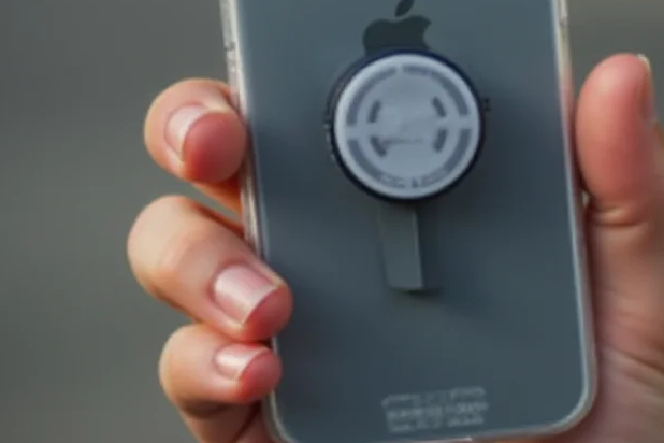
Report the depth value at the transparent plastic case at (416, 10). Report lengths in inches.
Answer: 19 inches.
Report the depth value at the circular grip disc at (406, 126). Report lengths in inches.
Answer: 19 inches.
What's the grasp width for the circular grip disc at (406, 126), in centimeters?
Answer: 3 centimeters.
